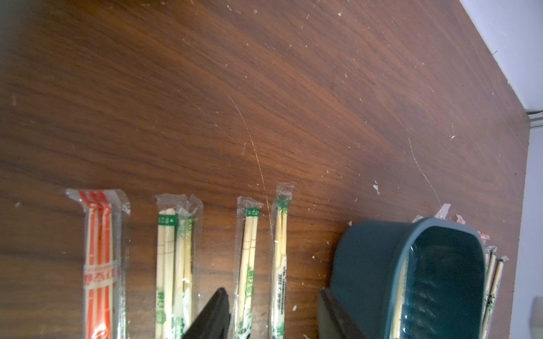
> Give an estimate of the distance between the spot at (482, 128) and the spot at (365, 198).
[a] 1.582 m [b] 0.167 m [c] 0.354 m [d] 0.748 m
[c]
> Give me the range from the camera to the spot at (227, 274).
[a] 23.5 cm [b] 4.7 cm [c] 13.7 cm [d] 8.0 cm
[c]
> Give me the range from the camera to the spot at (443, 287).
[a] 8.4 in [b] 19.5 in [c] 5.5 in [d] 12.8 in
[a]
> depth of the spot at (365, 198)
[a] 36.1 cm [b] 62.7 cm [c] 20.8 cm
[c]
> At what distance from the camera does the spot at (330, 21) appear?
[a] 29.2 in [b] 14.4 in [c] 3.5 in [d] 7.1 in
[d]
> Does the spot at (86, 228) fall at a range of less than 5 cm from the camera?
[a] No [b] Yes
[a]
